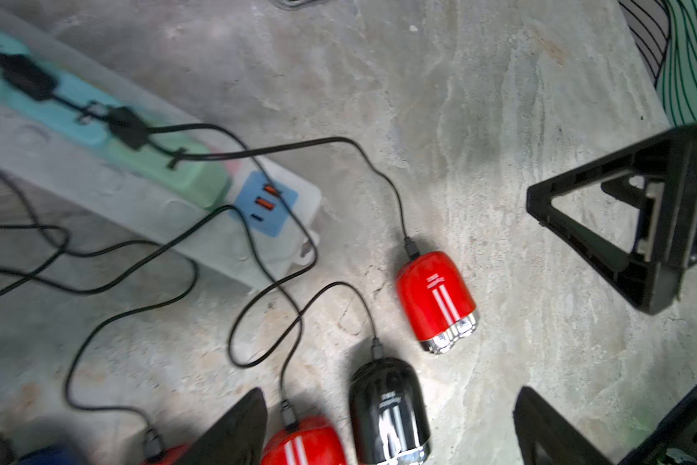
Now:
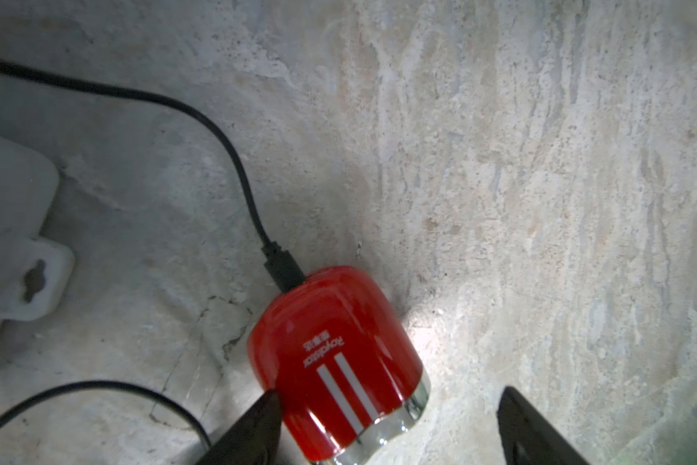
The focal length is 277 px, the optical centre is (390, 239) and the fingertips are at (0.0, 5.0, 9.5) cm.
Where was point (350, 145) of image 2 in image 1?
[434, 198]
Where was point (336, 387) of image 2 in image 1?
[440, 300]
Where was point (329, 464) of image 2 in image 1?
[432, 343]
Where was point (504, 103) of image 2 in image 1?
[505, 182]
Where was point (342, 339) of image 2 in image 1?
[443, 278]
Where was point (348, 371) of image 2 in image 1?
[445, 294]
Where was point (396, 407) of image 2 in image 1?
[467, 315]
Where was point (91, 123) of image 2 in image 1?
[331, 183]
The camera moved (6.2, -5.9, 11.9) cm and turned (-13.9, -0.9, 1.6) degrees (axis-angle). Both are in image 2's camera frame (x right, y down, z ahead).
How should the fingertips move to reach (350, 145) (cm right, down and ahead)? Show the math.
Same point in image 1: (434, 198)
Lens distortion: small
Without the rotation = (434, 198) rotated by (13.9, 0.9, -1.6) degrees = (440, 124)
Parallax in x = 440 - 350 = 90 px
Pixels from centre = 440 - 390 = 50 px
Depth = (focal length · move right - pixels from centre · move ahead) / parallax = (277 · 6.2 - 50 · 11.9) / 90 = (1717.4 - 595) / 90 = 1122.4 / 90 = 12.5 cm
Right of the camera ≈ -1.8 cm
Down from the camera ≈ -4.0 cm
Offset = (right, down, depth) - fingertips = (-1.8, -4.0, 12.5) - (0.0, 5.0, 9.5) = (-1.8, -9.0, 3.0) cm
Between the fingers? no
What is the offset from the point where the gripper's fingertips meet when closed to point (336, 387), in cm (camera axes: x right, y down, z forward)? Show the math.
Same point in image 1: (440, 300)
Lens distortion: small
Without the rotation = (440, 300) rotated by (13.9, 0.9, -1.6) degrees = (444, 230)
Parallax in y = 230 - 387 = -157 px
Pixels from centre = 230 - 239 = -9 px
Depth = (focal length · move down - pixels from centre · move ahead) / parallax = (277 · (-5.9) - (-9) · 11.9) / (-157) = (-1634.3 - (-107.1)) / (-157) = -1527.2 / (-157) = 9.7 cm
Right of the camera ≈ -1.9 cm
Down from the camera ≈ 4.8 cm
Offset = (right, down, depth) - fingertips = (-1.9, 4.8, 9.7) - (0.0, 5.0, 9.5) = (-1.9, -0.2, 0.2) cm
Between the fingers? yes
